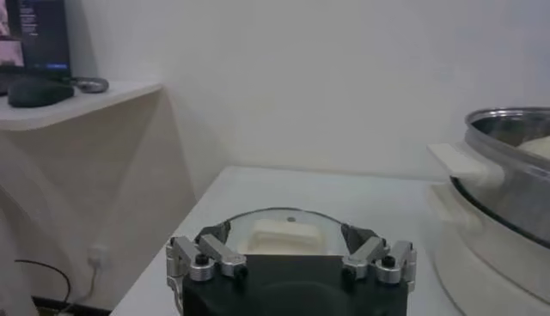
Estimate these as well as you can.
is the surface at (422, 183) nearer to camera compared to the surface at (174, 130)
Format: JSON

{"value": true}

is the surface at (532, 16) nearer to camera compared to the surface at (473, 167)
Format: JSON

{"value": false}

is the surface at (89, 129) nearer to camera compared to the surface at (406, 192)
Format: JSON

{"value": false}

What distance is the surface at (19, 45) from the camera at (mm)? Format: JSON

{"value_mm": 688}

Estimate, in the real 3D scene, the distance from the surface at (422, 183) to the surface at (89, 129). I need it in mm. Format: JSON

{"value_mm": 889}

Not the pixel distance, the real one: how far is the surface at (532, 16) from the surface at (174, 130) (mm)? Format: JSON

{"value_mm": 793}

